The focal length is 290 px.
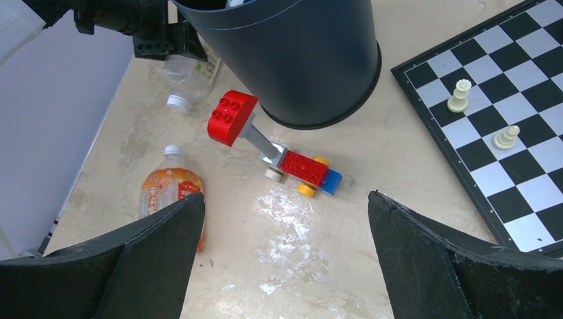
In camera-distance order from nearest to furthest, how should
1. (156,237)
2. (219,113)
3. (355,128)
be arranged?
(156,237) < (219,113) < (355,128)

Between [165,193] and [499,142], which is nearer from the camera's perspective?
[499,142]

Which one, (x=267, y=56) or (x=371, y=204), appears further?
(x=267, y=56)

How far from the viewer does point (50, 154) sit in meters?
0.667

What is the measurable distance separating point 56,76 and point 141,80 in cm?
17.6

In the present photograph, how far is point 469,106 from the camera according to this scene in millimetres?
394

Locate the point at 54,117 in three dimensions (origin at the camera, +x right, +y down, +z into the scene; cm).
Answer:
(-53.8, -10.7, 65.7)

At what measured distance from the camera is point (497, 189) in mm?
354

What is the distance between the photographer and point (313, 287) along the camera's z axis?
1.372 feet

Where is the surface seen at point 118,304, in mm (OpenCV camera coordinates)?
(-43, 36, 73)

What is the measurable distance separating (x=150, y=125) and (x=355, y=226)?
1.619 feet

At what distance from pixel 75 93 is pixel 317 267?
69.4cm

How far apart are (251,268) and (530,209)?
38.2 centimetres

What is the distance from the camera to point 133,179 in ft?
2.008

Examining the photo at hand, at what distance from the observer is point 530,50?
1.274 feet

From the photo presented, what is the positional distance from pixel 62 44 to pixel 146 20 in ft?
1.199

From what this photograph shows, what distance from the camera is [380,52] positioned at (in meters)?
0.482

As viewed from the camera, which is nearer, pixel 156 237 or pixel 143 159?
pixel 156 237

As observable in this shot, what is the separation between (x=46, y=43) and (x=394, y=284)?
0.818 m

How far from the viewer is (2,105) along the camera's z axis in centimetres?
57.6

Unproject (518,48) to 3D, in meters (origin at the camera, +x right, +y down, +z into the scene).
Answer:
(0.320, -0.159, 0.394)

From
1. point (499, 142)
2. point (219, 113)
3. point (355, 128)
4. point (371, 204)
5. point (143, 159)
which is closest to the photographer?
point (371, 204)

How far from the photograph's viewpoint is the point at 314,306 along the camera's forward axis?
0.410 metres
